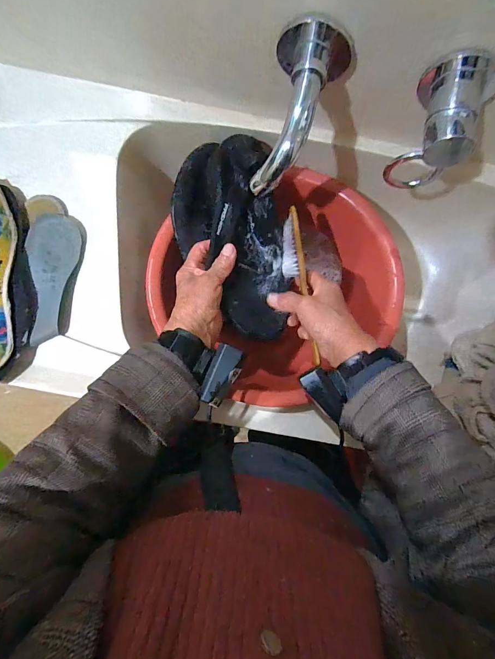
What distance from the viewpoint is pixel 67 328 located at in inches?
17.94

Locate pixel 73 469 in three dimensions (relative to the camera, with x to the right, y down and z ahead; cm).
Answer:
(-14.2, 11.4, 27.5)

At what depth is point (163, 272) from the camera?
492mm

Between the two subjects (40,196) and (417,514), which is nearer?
(417,514)

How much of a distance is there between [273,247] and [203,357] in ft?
0.587

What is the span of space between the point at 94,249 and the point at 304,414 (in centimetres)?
35.6

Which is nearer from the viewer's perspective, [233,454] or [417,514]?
[417,514]

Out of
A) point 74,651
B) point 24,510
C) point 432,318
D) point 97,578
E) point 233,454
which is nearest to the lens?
point 74,651

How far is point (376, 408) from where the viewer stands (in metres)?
0.329

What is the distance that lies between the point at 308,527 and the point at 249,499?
61 millimetres

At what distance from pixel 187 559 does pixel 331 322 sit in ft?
0.860

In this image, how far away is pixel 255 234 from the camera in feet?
1.447

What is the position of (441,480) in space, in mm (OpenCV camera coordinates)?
(171, 133, 290)

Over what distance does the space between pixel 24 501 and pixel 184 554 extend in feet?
0.398

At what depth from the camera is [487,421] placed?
1.330 feet

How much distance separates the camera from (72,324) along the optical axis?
1.498 ft

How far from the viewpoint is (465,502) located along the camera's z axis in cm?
27.5

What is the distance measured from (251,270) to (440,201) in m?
0.347

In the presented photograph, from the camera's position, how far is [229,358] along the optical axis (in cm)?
37.0

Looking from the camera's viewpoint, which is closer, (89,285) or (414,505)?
(414,505)

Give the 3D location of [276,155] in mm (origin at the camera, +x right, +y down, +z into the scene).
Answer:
(29, -172, 326)

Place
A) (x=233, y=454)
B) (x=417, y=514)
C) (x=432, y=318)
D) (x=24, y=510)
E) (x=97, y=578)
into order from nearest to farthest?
1. (x=97, y=578)
2. (x=24, y=510)
3. (x=417, y=514)
4. (x=233, y=454)
5. (x=432, y=318)

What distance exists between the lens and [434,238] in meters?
0.565
